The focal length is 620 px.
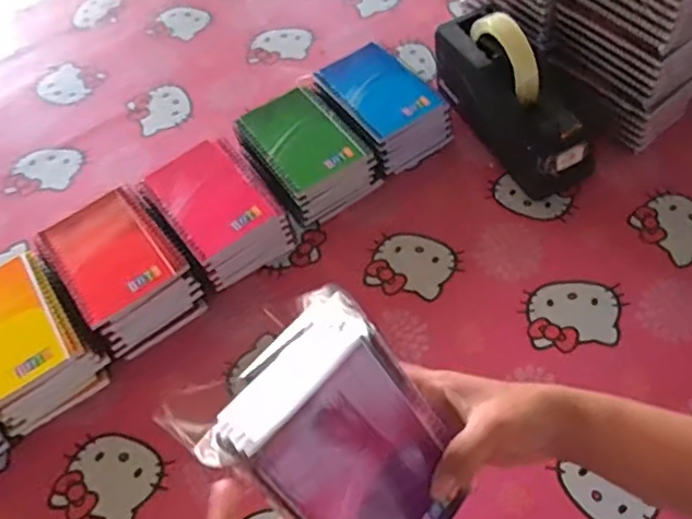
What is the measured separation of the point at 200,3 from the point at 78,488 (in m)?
0.645

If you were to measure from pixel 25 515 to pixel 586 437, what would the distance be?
446 millimetres

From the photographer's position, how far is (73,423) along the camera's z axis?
1.876ft

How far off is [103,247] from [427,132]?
13.17 inches

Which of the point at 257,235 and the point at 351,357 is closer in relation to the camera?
the point at 351,357

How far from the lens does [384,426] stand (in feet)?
1.111

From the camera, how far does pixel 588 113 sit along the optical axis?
63.2cm

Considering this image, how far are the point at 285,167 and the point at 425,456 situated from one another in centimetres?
34.4

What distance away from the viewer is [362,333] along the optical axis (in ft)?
1.087

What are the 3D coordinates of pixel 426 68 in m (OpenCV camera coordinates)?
(0.103, -0.234, 0.749)

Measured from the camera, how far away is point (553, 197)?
2.012 ft

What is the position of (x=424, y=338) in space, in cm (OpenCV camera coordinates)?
(7.4, 7.1, 55.6)

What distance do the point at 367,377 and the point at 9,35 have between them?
821 mm

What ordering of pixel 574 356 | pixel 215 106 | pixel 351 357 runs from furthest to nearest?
pixel 215 106, pixel 574 356, pixel 351 357

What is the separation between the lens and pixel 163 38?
853mm

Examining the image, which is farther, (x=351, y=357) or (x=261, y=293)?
(x=261, y=293)

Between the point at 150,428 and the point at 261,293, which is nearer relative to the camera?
the point at 150,428

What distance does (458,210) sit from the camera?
0.625m

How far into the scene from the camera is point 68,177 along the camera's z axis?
0.738 metres

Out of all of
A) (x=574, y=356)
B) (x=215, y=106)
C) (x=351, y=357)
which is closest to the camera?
(x=351, y=357)

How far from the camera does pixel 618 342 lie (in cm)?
52.5

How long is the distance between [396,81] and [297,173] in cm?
15.1

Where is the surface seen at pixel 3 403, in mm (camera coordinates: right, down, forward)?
(-275, 118, 544)
